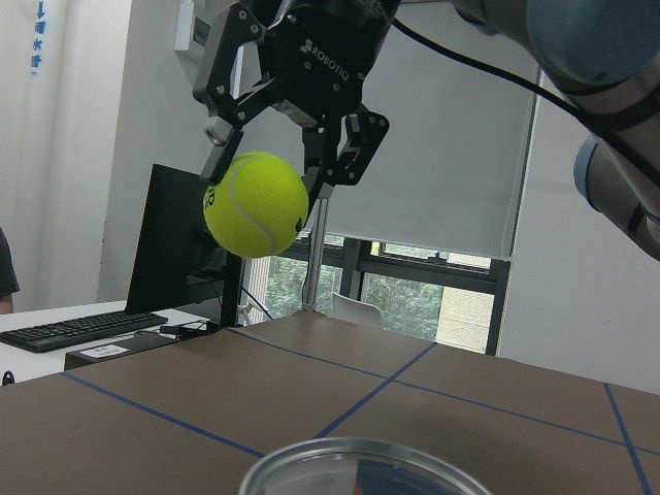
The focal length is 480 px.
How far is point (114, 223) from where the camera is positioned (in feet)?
7.600

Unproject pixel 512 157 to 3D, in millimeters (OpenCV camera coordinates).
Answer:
(904, -459, 2378)

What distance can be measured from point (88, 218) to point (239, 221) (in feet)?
7.556

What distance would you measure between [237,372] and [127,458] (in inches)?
12.42

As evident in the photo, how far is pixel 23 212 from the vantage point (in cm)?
230.8

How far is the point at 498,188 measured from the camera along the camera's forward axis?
2.403 metres

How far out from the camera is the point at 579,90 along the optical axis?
0.293m

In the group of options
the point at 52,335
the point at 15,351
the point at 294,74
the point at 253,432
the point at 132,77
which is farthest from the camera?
the point at 132,77

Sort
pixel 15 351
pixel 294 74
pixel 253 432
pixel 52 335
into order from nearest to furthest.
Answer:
pixel 294 74 → pixel 253 432 → pixel 15 351 → pixel 52 335

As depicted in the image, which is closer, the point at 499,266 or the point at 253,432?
the point at 253,432

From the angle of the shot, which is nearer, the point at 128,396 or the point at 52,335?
the point at 128,396

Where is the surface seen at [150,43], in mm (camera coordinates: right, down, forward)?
(-889, -1017, 2361)

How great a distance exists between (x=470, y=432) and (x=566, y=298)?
5.611 feet

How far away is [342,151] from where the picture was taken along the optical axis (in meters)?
0.342

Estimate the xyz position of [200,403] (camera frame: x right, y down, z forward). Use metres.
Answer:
(-0.185, 0.220, 0.684)

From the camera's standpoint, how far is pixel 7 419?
0.562m

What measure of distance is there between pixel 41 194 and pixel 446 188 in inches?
80.33

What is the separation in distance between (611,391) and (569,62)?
0.990 meters

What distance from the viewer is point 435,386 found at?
0.909 meters

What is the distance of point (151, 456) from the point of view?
0.529 m

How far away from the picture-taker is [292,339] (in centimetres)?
108.6

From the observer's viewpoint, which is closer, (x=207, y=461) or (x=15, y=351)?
(x=207, y=461)

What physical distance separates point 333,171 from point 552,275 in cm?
213.3
